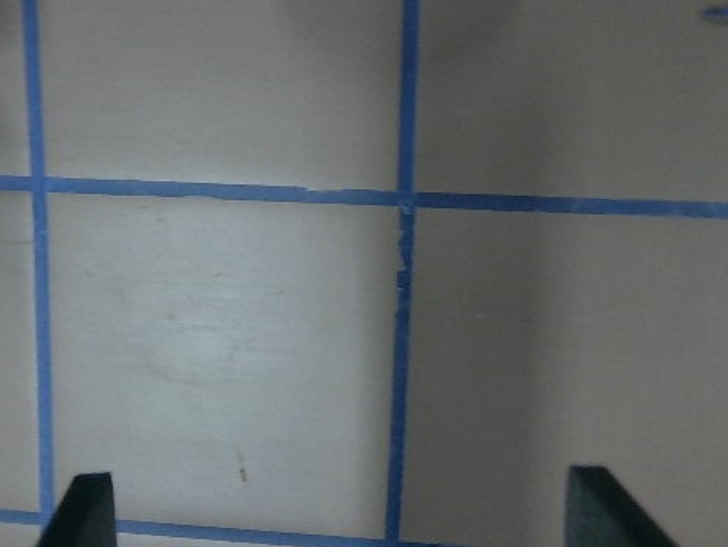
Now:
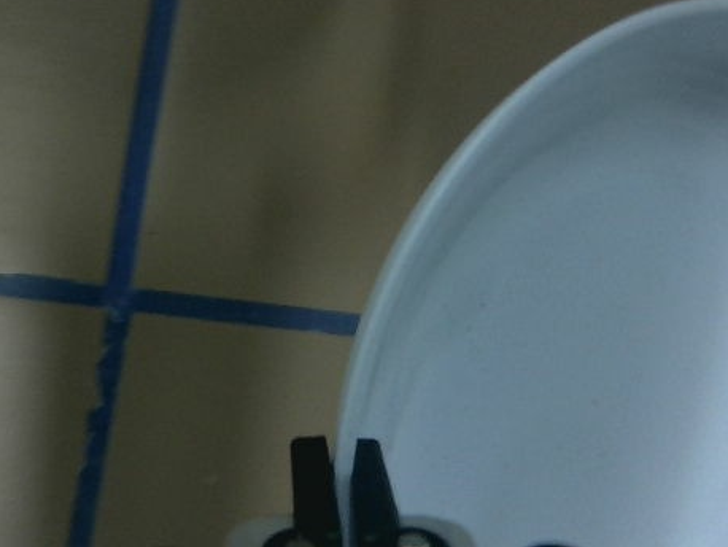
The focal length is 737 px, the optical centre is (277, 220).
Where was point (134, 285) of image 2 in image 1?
[414, 189]
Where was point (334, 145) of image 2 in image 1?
[533, 79]
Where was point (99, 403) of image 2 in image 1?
[402, 267]
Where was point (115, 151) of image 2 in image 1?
[393, 105]
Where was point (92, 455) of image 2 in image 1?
[400, 302]
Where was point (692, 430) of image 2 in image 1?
out of view
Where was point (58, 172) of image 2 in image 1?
[361, 123]
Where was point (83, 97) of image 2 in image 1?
[371, 75]
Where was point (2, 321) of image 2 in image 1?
[337, 220]
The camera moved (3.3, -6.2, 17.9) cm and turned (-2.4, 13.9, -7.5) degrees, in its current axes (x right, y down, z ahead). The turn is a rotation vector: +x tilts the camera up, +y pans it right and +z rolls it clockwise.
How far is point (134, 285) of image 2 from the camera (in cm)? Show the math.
In image 1: (414, 189)
Lens distortion: small
With the camera's turn undone = (414, 189) rotated by (2.4, -13.9, 7.5) degrees = (239, 165)
Disparity in y = 165 - 285 = -120 px
Pixels from centre = 165 - 220 = -55 px
Depth = (focal length × move down - pixels from centre × move ahead) / disparity = (737 × (-6.2) - (-55) × 17.9) / (-120) = (-4569.4 - (-984.5)) / (-120) = -3584.9 / (-120) = 29.9 cm
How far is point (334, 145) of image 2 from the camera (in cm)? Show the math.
In image 1: (533, 79)
Lens distortion: small
With the camera's turn undone = (533, 79) rotated by (2.4, -13.9, 7.5) degrees = (364, 77)
Disparity in y = 77 - 145 = -68 px
Pixels from centre = 77 - 220 = -143 px
Depth = (focal length × move down - pixels from centre × move ahead) / disparity = (737 × (-6.2) - (-143) × 17.9) / (-68) = (-4569.4 - (-2559.7)) / (-68) = -2009.7 / (-68) = 29.6 cm
